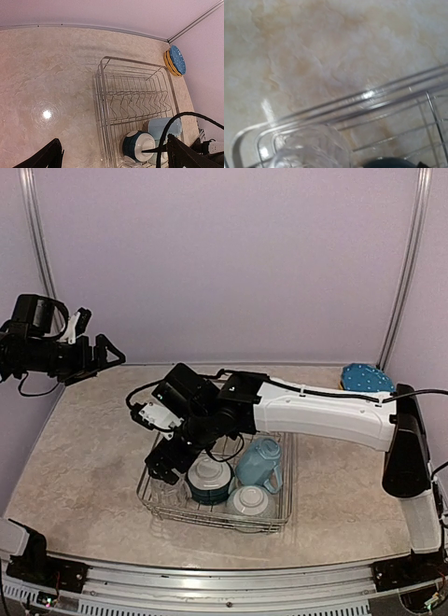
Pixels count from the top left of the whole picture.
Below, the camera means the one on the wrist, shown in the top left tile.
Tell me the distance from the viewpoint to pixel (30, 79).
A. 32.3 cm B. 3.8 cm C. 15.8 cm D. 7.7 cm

A.

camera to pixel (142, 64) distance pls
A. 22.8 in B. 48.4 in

A.

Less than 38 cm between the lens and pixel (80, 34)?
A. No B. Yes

A.

